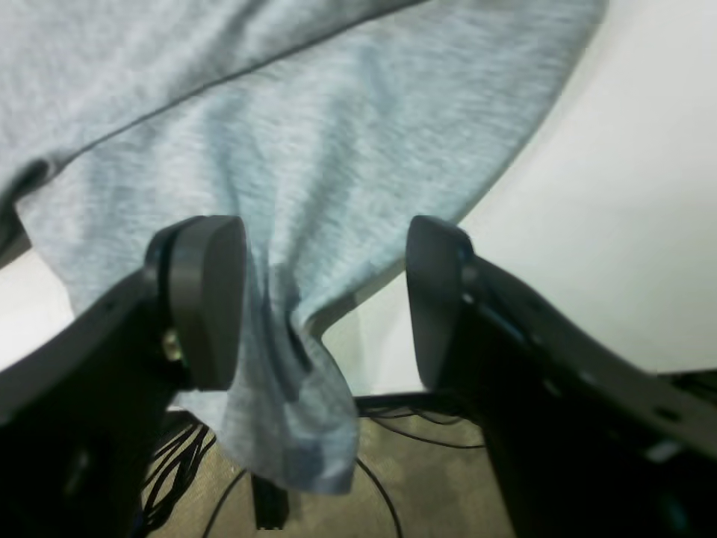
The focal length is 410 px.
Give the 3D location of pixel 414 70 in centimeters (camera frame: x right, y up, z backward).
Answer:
(2.6, 9.1, -18.9)

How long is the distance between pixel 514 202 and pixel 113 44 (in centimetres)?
20.4

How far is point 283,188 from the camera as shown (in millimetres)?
182

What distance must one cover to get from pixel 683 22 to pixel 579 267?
11.7 centimetres

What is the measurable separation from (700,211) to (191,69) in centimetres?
23.5

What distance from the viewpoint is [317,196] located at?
7.11 inches

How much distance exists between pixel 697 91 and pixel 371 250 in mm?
156

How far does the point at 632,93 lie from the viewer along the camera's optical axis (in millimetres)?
181

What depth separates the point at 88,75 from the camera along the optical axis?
193mm

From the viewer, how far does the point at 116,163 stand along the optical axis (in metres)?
0.18

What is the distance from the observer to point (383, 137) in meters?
0.19

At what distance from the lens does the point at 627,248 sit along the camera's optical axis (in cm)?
18.0

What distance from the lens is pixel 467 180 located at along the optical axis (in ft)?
0.59

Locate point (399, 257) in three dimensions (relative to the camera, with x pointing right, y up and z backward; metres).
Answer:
(0.018, 0.005, -0.183)

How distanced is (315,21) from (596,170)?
0.14 m

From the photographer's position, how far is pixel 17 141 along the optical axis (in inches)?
7.51

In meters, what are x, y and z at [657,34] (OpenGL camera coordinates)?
(0.131, 0.103, -0.181)

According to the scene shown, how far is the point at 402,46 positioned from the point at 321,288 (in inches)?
4.63
